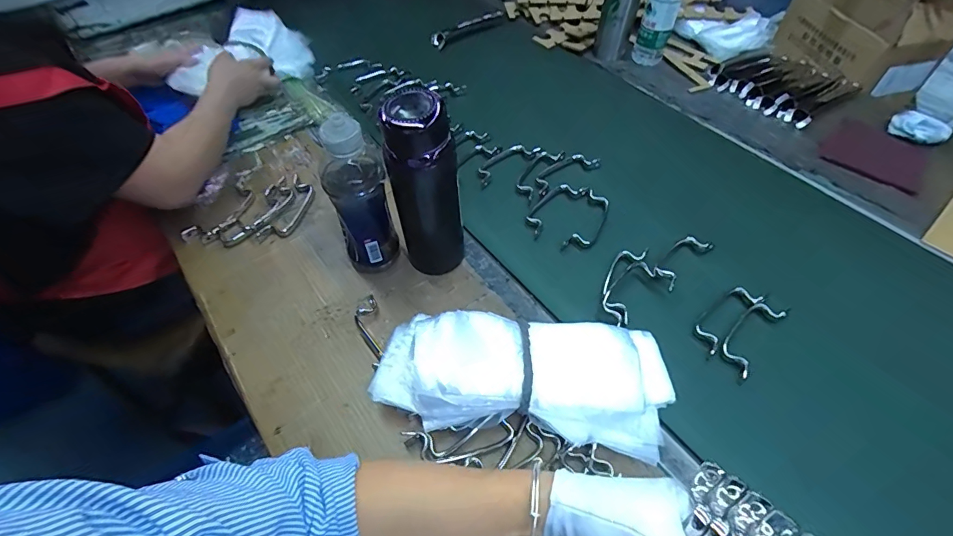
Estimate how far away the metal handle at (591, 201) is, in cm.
65.0
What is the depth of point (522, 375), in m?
0.44
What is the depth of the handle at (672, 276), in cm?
60.2
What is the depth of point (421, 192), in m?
0.49
